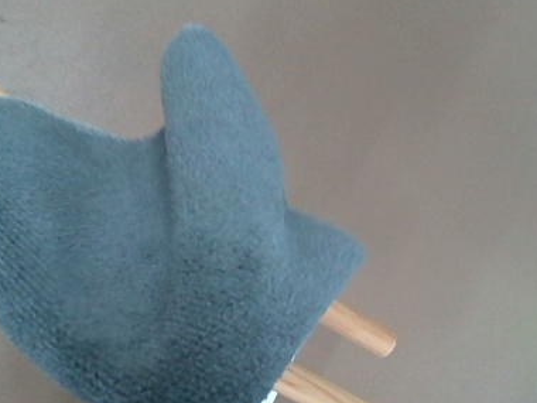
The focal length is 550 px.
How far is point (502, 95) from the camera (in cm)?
44.3
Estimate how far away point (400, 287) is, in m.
0.397
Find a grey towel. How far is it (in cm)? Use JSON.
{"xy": [149, 266], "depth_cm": 14.7}
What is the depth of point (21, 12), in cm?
30.3
